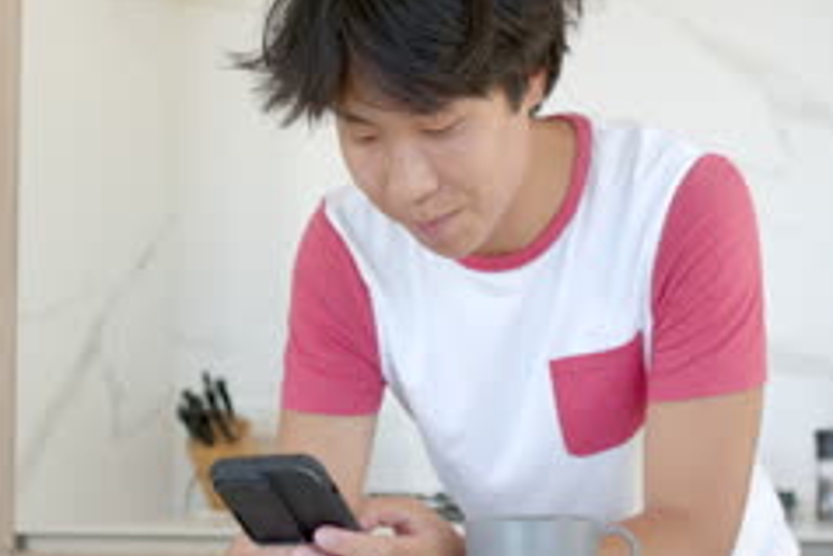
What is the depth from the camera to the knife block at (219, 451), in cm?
305.2
